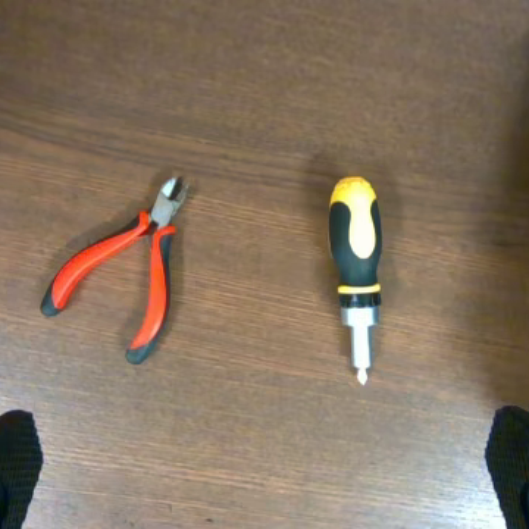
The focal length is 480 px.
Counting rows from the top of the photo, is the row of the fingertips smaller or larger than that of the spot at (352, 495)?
smaller
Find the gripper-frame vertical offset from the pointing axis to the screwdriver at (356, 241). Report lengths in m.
0.033 meters down
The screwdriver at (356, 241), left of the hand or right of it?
right
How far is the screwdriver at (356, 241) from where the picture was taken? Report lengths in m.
0.266 meters
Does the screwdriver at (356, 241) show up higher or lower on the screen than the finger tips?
higher
